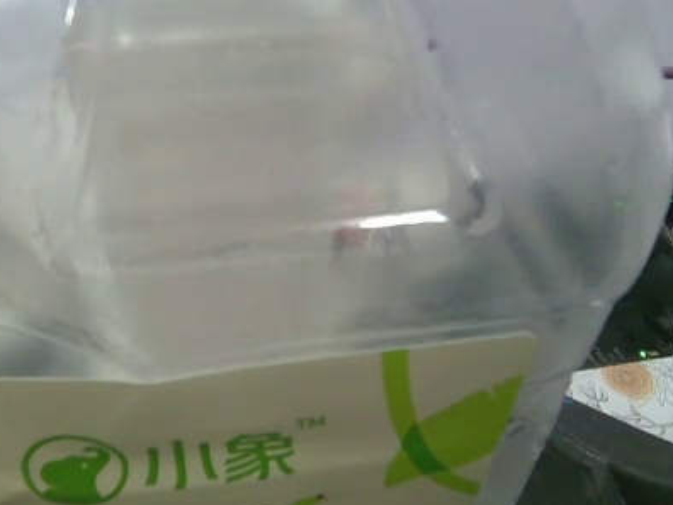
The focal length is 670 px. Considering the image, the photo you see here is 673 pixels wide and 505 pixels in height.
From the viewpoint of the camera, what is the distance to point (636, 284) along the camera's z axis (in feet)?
1.030

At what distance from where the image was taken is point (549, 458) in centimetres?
9.1

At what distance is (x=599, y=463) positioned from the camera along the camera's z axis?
8.0cm

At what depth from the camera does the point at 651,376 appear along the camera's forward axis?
547 millimetres

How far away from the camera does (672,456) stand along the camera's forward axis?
84 mm

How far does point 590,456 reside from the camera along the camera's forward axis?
3.28 inches

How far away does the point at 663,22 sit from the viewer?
2.144 ft

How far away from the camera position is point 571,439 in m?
0.089

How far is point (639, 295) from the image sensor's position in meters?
0.317

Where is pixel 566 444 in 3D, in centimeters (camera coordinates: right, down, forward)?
(2.9, 2.5, 8.8)

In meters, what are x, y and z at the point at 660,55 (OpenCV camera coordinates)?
(0.305, -0.187, 0.669)
